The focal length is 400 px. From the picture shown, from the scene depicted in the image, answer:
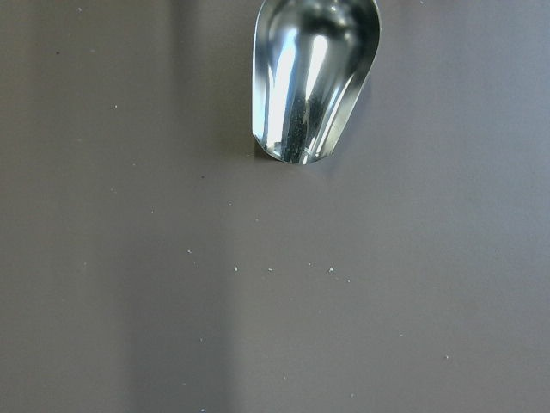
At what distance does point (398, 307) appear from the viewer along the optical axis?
1.095 ft

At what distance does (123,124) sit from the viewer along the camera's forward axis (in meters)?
0.341

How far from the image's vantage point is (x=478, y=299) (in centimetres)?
33.4

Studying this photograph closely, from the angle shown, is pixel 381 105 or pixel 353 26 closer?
pixel 353 26

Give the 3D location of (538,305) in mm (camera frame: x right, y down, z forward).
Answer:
(221, 85, 333)

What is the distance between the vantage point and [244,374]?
0.332m

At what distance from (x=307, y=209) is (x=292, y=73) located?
0.112 m

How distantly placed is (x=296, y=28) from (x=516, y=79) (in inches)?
7.65

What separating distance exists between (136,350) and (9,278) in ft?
0.408

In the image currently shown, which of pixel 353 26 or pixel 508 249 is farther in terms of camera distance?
pixel 508 249

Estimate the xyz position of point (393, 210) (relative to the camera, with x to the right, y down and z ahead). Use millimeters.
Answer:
(99, 4, 337)

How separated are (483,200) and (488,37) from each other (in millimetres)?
141

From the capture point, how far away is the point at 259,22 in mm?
306

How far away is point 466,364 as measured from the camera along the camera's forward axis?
33.2 centimetres

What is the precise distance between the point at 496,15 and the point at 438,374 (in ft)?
1.019

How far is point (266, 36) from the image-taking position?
312mm

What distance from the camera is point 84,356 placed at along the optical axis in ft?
1.093

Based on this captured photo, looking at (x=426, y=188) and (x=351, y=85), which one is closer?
(x=351, y=85)

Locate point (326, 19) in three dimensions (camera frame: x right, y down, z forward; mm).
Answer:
(41, -148, 317)

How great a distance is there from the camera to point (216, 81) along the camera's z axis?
1.124ft

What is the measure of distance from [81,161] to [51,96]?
6.2 centimetres
